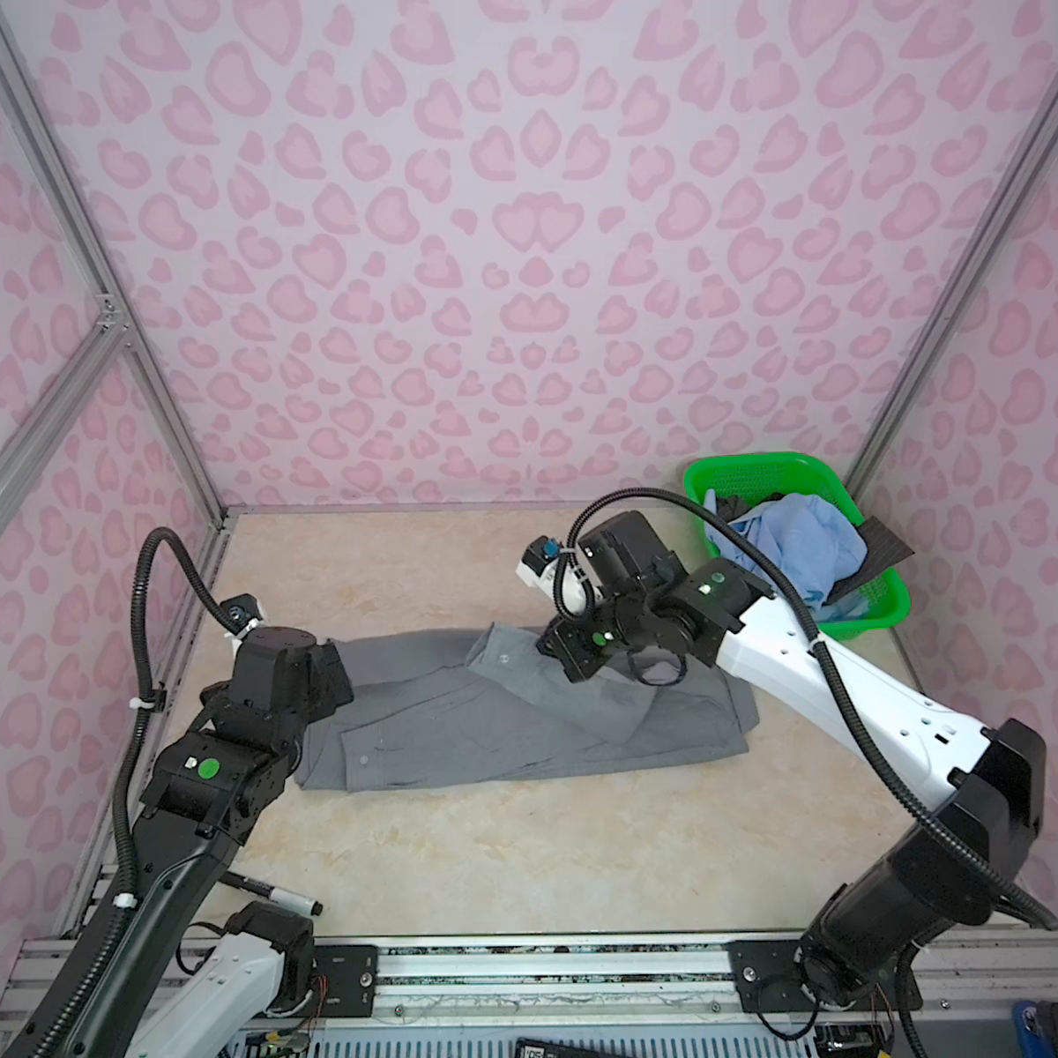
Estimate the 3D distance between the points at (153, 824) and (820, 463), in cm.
114.4
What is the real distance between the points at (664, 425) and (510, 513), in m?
0.312
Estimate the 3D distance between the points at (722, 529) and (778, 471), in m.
0.665
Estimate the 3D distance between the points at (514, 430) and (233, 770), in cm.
78.9
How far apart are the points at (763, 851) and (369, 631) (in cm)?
63.7
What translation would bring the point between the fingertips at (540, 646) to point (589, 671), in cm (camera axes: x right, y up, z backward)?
4.4, -1.3, 9.9
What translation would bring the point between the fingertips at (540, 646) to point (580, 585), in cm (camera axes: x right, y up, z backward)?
3.6, 7.5, 9.6
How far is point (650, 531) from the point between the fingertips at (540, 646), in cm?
23.4
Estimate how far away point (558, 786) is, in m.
0.899
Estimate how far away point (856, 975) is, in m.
0.632
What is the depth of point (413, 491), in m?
1.239
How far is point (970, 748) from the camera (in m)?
0.443
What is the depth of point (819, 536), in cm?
97.3
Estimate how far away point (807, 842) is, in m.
0.849
